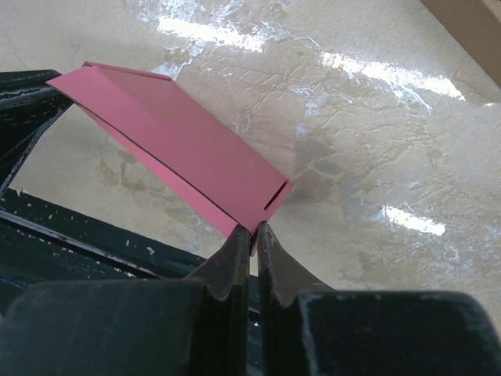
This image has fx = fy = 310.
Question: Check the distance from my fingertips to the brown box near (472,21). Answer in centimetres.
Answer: I'd put it at 15.2 centimetres.

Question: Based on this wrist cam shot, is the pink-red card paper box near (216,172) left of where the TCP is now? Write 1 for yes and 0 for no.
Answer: 1

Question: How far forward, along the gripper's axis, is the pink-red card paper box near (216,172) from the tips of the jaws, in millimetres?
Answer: 33 millimetres.

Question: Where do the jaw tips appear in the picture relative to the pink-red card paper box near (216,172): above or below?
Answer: In the picture, the jaw tips are below the pink-red card paper box near (216,172).

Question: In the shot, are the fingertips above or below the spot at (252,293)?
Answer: The fingertips appear above the spot at (252,293) in the shot.

